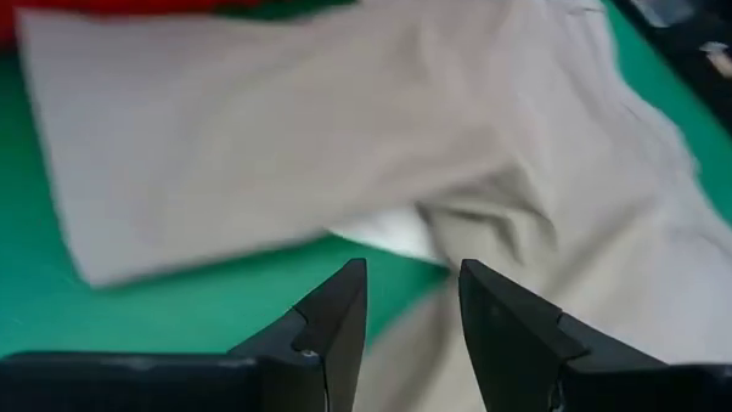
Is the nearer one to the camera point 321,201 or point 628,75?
point 321,201

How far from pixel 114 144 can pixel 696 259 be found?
0.46m

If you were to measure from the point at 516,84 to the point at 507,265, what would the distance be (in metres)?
0.16

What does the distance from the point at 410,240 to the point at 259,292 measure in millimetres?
103

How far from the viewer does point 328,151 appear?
0.27m

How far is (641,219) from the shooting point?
331 mm

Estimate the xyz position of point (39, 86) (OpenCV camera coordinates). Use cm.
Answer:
(-17.8, -6.5, 21.3)

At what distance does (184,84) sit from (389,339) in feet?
0.66

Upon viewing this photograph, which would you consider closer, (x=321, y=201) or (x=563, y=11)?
(x=321, y=201)

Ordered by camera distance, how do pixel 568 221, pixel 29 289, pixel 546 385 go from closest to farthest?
pixel 546 385, pixel 29 289, pixel 568 221

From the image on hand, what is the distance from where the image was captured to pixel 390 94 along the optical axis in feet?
1.00

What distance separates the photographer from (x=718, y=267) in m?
0.35

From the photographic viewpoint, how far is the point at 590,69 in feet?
1.32

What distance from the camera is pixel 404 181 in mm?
272

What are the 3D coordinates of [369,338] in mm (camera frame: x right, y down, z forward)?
(2, 77, 227)

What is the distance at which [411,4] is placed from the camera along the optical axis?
348 millimetres

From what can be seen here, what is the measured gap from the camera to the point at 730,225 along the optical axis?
1.351 ft

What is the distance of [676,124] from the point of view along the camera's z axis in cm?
46.0

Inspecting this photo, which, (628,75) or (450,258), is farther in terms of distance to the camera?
(628,75)

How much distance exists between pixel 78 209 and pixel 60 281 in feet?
0.12

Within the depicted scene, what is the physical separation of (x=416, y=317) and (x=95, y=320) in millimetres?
170

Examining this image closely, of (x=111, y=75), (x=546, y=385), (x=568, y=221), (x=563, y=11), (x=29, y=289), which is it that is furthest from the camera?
(x=563, y=11)

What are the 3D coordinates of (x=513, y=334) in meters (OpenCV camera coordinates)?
(0.027, 0.023, 0.071)
